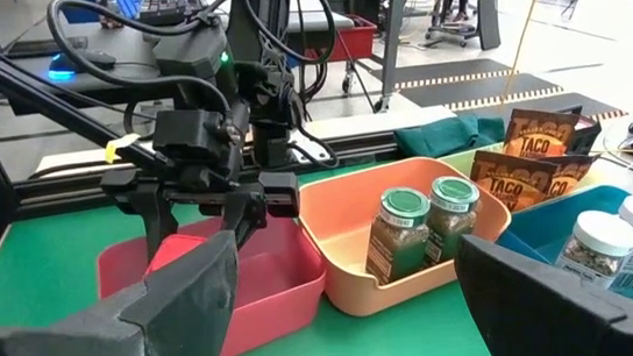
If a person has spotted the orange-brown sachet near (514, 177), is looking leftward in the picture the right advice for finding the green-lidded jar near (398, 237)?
Yes

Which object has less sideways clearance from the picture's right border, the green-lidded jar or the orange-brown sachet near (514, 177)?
The orange-brown sachet

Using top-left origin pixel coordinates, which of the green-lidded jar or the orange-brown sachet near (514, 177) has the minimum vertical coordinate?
The orange-brown sachet

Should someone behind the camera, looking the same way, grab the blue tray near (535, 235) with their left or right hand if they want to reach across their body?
Left

